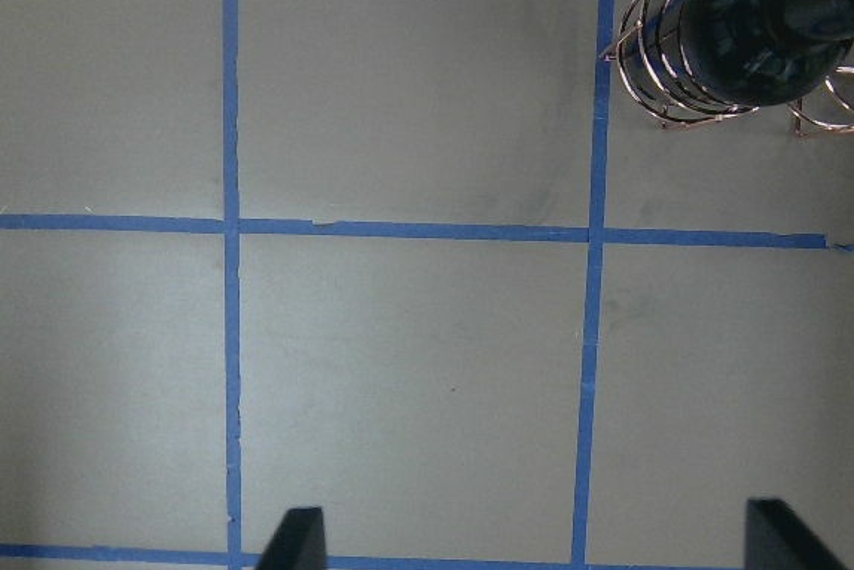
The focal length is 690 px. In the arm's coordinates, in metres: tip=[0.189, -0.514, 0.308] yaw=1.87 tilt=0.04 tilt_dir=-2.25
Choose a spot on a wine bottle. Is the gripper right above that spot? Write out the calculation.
Wine bottle: pixel (752, 33)
Going straight down, the gripper lands at: (508, 321)
Gap right in the picture ≈ 0.096 m
Gap up in the picture ≈ 0.141 m
Picture right, in the arm's axes = (cos(yaw), sin(yaw)) = (cos(1.87), sin(1.87)) = (-0.295, 0.956)
Picture up, in the arm's axes = (-sin(yaw), cos(yaw)) = (-0.956, -0.295)
Move = gap right × picture right + gap up × picture up = 0.096 × (-0.295, 0.956) + 0.141 × (-0.956, -0.295) = (-0.163, 0.050) m
Goal = tip + move = (0.189, -0.514) + (-0.163, 0.050) = (0.026, -0.464) m
Distance to move = √((-0.163)² + 0.050²) = 0.170 m
Lined up (within 0.02 m)? 0.170 ≥ 0.02, so no
